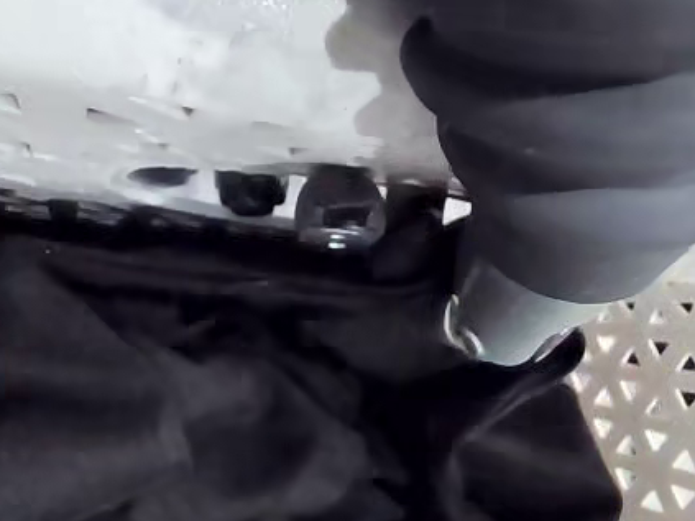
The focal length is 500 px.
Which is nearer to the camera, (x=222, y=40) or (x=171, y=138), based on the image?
(x=222, y=40)

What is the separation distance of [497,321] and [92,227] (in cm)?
9.8

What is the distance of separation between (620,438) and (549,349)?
0.308 ft

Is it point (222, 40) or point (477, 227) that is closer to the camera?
point (222, 40)

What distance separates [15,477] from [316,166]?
84 millimetres

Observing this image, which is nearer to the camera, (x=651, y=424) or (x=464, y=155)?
(x=464, y=155)

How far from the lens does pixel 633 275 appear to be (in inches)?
2.97

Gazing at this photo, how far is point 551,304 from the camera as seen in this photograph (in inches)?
3.36

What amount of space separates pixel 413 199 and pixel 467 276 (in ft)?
0.08

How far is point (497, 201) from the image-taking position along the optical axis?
71 mm

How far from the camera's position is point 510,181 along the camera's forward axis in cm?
6.6

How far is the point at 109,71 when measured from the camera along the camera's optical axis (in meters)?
0.07

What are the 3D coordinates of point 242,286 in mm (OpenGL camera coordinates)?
(-26, -6, -119)

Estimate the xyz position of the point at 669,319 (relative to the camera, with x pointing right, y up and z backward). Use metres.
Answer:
(0.111, -0.020, -0.184)

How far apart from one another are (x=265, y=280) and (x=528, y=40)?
0.08m

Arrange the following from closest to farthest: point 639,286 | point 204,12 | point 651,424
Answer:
point 204,12 → point 639,286 → point 651,424

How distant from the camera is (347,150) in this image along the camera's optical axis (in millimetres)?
90

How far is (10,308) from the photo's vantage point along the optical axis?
10.0 cm

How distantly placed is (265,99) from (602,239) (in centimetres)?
5.0

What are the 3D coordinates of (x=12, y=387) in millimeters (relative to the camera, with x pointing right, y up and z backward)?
(-68, -26, -97)

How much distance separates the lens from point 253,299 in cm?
12.3

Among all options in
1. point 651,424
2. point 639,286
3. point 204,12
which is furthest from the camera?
point 651,424

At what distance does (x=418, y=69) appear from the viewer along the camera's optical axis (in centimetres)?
6.1
